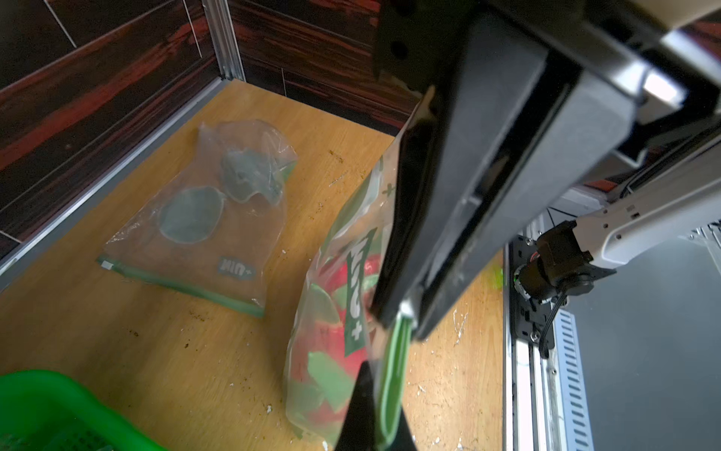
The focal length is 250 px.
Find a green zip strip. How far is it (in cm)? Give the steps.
Pixel: (241, 306)
Endpoints: (96, 260), (263, 313)
Size in the image = sqrt((263 - 96)^2 + (313 - 260)^2) = 175 px
Physical size: about 25.4 cm
Distance from the camera = focal length * physical size / size in the image = 250 * 25.4 / 175 = 36.3 cm
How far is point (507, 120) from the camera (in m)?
0.066
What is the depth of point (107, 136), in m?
0.435
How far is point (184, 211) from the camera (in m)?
0.415
